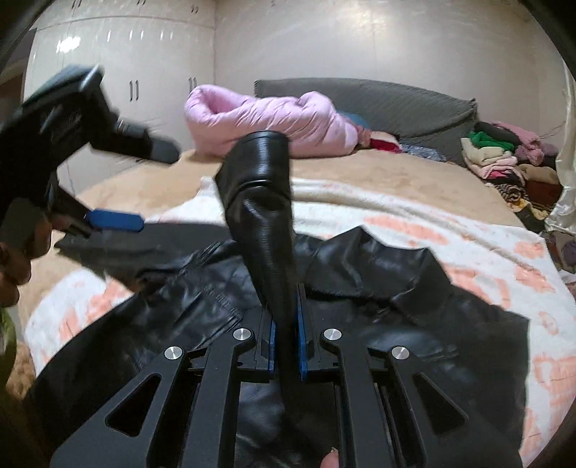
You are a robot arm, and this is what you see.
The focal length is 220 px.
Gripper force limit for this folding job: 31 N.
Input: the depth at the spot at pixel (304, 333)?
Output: Roughly 3.2 in
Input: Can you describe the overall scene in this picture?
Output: A shiny black garment with metal snaps is spread on a bed covered with a white and peach patterned sheet, and part of it is lifted up in the middle. Behind it are a grey headboard, a puffy pink roll of bedding and a stack of folded clothes. Pale cupboards with dark handles stand at the back left, and a dark gripper reaches in from the left edge.
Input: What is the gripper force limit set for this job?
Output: The gripper force limit is 31 N.
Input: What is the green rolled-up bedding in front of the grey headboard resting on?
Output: It's pink, not green; it rests on the bed.
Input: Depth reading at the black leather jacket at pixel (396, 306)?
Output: Roughly 8.3 in
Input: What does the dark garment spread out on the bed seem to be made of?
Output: It seems to be made of shiny black leather or a leather-like material.
